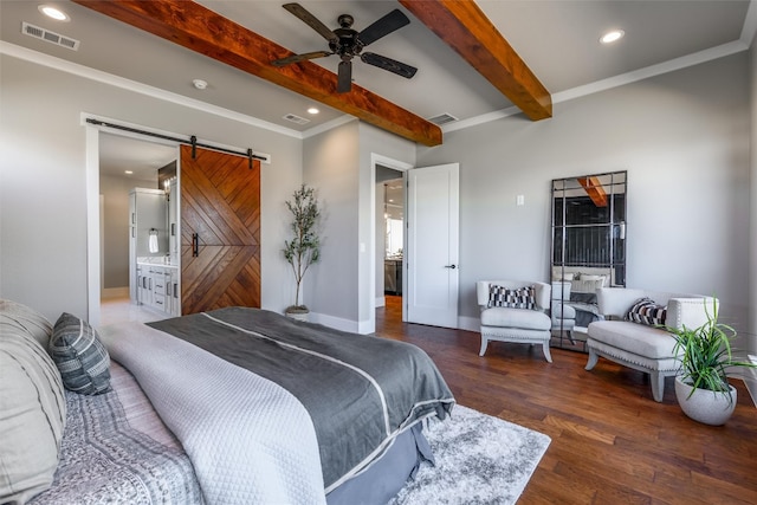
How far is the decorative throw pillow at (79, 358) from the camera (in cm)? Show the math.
Edges: (63, 312), (100, 394)
Physical span ~ 33.2 cm
Span in pixels = sqrt((100 - 63)**2 + (394 - 312)**2) = 90 px
Focal length ~ 340 px
Distance from the camera = focal length * physical span / span in pixels = 340 * 33.2 / 90 = 125.4 cm
